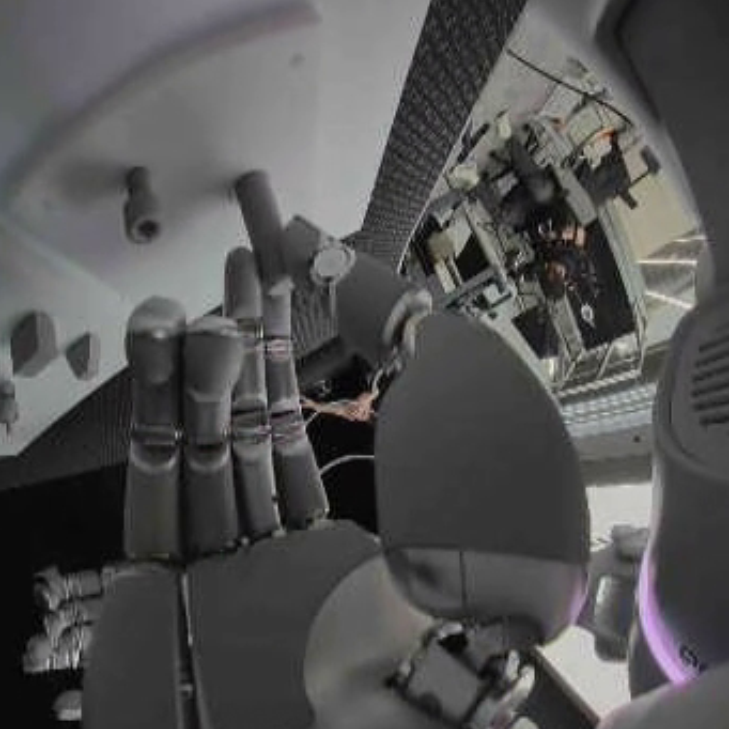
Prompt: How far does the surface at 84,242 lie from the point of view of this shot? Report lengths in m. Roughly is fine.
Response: 0.07 metres

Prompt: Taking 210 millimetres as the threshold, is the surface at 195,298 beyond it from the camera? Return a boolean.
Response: false

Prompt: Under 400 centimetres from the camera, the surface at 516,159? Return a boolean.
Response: true

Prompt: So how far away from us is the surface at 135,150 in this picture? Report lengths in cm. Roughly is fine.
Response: 6 centimetres

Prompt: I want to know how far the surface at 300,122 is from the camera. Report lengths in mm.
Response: 101 millimetres

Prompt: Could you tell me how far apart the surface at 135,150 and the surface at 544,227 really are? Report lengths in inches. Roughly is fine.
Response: 106 inches

